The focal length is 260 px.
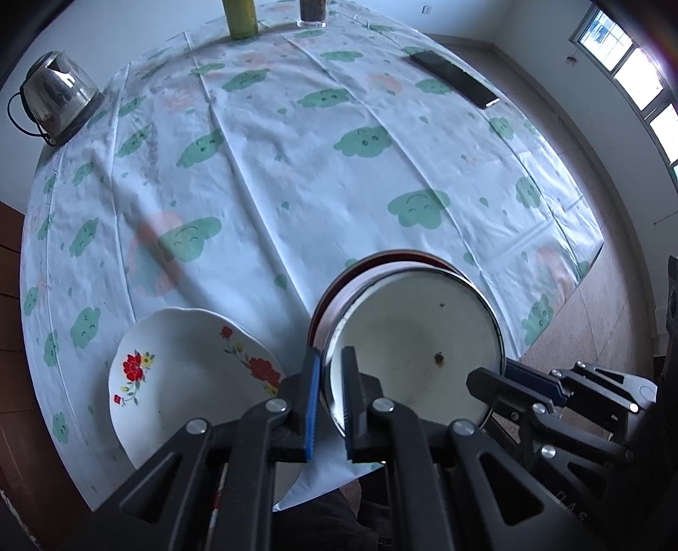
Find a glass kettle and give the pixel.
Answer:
[57,96]

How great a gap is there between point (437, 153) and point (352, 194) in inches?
4.82

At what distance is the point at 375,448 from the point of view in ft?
0.21

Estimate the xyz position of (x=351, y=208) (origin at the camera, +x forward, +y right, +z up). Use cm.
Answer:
(23.3, 1.8, 7.6)

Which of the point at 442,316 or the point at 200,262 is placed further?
the point at 200,262

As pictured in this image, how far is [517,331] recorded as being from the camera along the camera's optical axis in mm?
217

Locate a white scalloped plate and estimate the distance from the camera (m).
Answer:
(186, 373), 0.188 m

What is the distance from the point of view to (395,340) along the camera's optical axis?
15.9 cm

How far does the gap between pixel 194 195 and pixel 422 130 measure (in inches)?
10.69

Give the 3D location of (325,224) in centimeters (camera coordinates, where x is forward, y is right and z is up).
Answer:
(22.8, -0.6, 5.8)

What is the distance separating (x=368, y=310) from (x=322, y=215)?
0.12 m

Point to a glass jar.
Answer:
(312, 13)

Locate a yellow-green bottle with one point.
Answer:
(241,18)

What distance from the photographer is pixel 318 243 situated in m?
0.23

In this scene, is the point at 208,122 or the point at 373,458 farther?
the point at 208,122

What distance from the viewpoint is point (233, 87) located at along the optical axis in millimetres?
265

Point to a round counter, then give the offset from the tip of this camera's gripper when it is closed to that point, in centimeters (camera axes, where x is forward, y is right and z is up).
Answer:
[296,169], offset (10.8, -3.5, 15.5)

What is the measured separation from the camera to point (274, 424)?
0.236ft

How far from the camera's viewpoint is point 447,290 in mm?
142

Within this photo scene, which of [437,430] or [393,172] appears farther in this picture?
[393,172]

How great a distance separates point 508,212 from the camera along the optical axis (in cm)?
24.2

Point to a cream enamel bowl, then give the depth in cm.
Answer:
[419,339], 16.0 cm

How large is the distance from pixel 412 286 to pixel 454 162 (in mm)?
203
